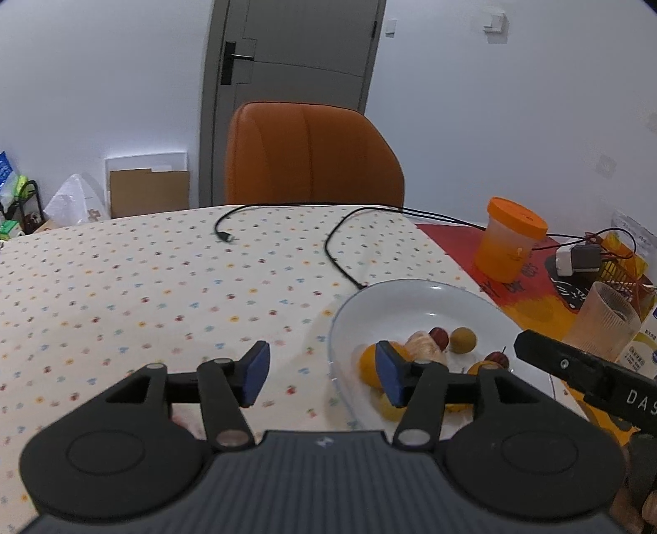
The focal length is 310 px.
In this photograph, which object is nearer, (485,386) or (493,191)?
(485,386)

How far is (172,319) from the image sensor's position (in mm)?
256

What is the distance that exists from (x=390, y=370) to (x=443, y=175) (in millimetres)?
1156

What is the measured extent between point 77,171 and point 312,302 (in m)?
1.642

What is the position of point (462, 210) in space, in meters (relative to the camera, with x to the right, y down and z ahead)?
(0.486, -0.208, 1.046)

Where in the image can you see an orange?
(368, 365)

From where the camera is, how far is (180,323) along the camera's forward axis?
25.5 centimetres

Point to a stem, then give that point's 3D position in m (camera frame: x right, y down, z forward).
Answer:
(503, 350), at (0.173, 0.081, 0.263)

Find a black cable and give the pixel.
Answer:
(335, 262)

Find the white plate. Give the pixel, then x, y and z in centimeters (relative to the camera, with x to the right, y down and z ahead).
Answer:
(410, 300), at (8.1, 3.3, 29.6)

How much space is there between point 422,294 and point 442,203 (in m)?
0.950

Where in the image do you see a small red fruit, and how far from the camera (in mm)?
(440, 336), 259 mm

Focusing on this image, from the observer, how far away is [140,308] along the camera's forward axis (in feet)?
0.844

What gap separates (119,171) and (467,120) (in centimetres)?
155.5

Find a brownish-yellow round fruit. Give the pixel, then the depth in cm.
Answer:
[463,340], 26.3 cm

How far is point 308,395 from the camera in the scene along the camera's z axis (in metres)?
0.218

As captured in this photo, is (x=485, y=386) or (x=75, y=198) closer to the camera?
(x=485, y=386)

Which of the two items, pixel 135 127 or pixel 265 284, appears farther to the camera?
pixel 135 127

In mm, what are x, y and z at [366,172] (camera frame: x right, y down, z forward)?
(92, -226, 714)

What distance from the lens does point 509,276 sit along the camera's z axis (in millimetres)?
413

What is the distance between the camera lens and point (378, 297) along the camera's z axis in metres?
0.282

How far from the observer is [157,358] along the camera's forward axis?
0.718ft

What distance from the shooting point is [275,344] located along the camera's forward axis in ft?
0.835
